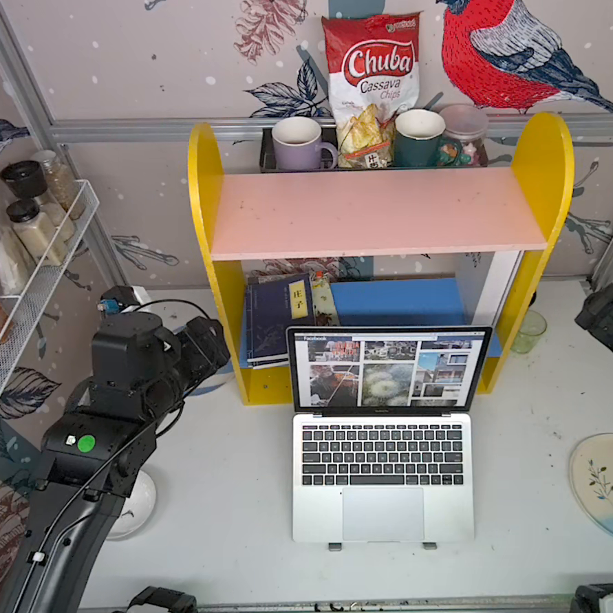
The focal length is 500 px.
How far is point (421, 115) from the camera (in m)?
0.856
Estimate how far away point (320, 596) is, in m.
0.811
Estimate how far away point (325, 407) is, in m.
0.847
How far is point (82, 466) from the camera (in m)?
0.431
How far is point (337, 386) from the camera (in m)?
0.810
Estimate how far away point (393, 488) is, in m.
0.842
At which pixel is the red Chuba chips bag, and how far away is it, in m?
(371, 60), 0.794 m
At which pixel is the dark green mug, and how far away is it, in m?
(417, 137), 0.809 m
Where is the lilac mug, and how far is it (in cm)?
(298, 145), 82.4 cm
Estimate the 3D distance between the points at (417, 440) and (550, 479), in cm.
27.1
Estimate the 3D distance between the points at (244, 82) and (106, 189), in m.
0.390
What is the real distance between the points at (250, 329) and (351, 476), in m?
0.323
